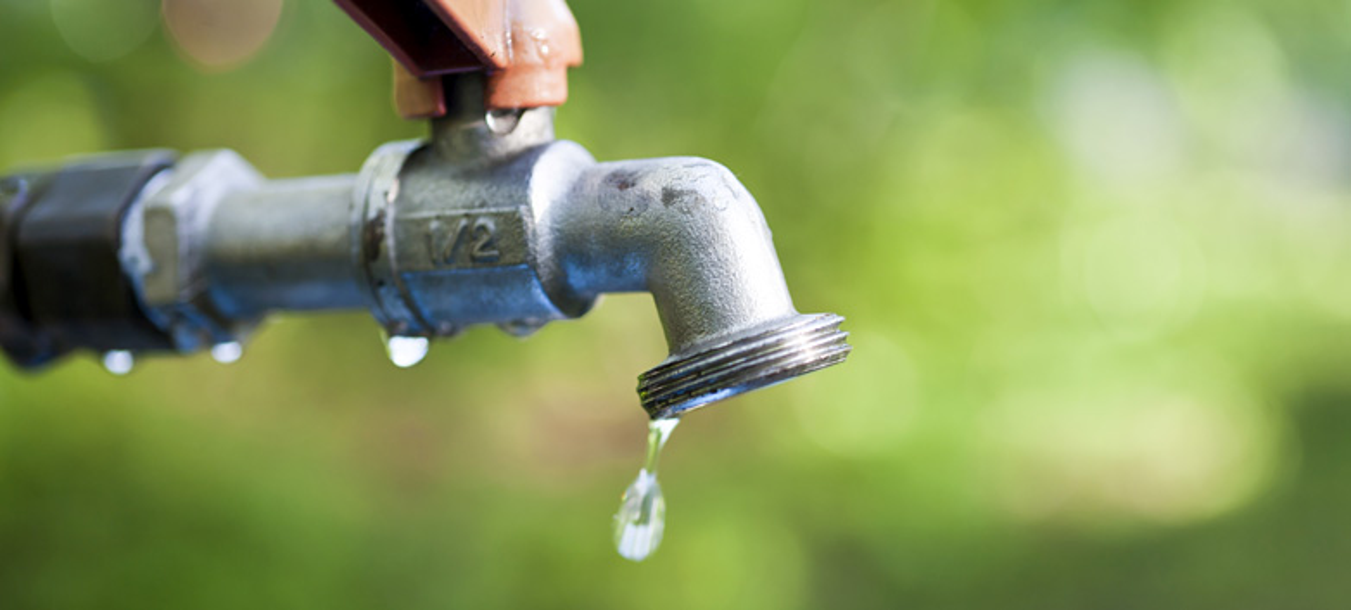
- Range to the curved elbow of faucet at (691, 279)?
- Depth: 20.3 cm.
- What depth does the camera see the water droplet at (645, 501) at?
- I'd say 23.2 cm.
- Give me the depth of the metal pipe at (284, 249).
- The camera is 22.7 cm from the metal pipe at (284, 249).
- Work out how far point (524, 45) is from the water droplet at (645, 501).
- Straight line: 6.3 cm.
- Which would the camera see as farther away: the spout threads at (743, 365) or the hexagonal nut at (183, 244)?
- The more distant is the hexagonal nut.
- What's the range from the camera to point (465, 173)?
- Roughly 21.7 cm from the viewpoint.
